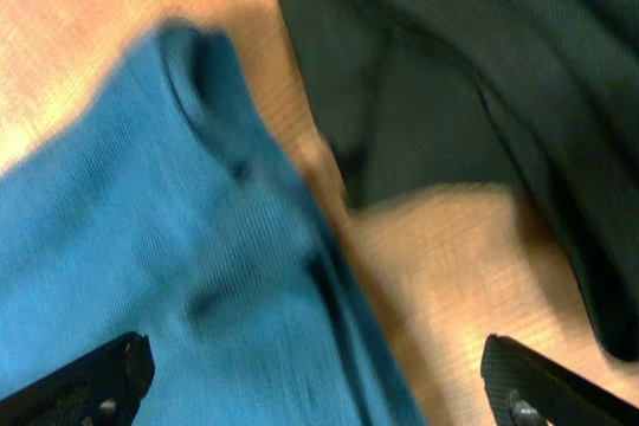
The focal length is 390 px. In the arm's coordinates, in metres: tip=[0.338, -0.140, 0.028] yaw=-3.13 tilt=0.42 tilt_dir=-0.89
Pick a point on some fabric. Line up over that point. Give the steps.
Fabric: pixel (488, 90)
Going straight down, the gripper lands at: (346, 304)
Offset right in the picture ≈ 0.039 m
Offset up in the picture ≈ 0.066 m
Picture right, in the arm's axes = (cos(yaw), sin(yaw)) = (cos(-3.13), sin(-3.13)) = (-1.000, -0.012)
Picture up, in the arm's axes = (-sin(yaw), cos(yaw)) = (0.012, -1.000)
Move = offset right · picture right + offset up · picture up = 0.039 · (-1.000, -0.012) + 0.066 · (0.012, -1.000) = (-0.038, -0.066) m
Goal = tip + move = (0.338, -0.140) + (-0.038, -0.066) = (0.300, -0.206) m
Distance to move = √((-0.038)² + (-0.066)²) = 0.076 m
Lined up to begin with (within 0.02 m)? 0.076 ≥ 0.02, so no
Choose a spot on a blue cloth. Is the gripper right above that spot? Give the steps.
Blue cloth: pixel (150, 232)
Going straight down, the gripper lands at: (346, 304)
Offset right in the picture ≈ -0.080 m
Offset up in the picture ≈ 0.020 m
Picture right, in the arm's axes = (cos(yaw), sin(yaw)) = (cos(-3.13), sin(-3.13)) = (-1.000, -0.012)
Picture up, in the arm's axes = (-sin(yaw), cos(yaw)) = (0.012, -1.000)
Move = offset right · picture right + offset up · picture up = -0.080 · (-1.000, -0.012) + 0.020 · (0.012, -1.000) = (0.080, -0.019) m
Goal = tip + move = (0.338, -0.140) + (0.080, -0.019) = (0.418, -0.159) m
Distance to move = √(0.080² + (-0.019)²) = 0.082 m
Lined up (within 0.02 m)? 0.082 ≥ 0.02, so no
